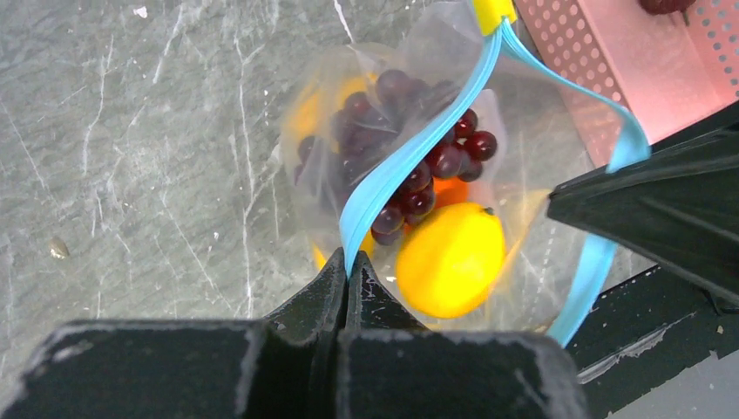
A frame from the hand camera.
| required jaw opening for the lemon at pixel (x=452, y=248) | 62mm. |
